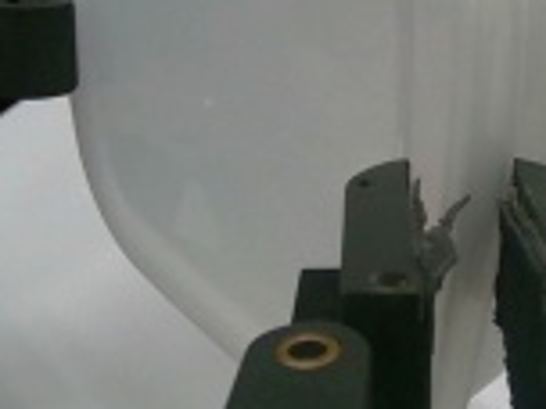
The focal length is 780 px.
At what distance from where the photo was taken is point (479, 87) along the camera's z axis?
9.8cm

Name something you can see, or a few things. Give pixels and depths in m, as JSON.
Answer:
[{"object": "box", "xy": [350, 23], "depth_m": 0.121}]

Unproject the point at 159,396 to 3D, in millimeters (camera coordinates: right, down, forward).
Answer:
(-44, 77, 328)

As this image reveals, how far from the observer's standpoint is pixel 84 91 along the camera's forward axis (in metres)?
0.199

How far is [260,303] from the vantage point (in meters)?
0.182

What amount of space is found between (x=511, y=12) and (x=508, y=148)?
0.020 meters

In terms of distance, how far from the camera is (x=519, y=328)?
8.5cm

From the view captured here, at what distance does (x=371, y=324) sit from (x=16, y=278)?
1.193ft

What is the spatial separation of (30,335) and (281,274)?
240 mm

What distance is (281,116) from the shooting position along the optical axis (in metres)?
0.155

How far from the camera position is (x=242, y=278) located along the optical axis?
18.3cm

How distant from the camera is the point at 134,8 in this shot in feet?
0.576

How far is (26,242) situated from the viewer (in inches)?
16.91

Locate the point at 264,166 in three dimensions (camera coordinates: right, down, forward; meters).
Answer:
(-0.001, -0.008, 0.167)
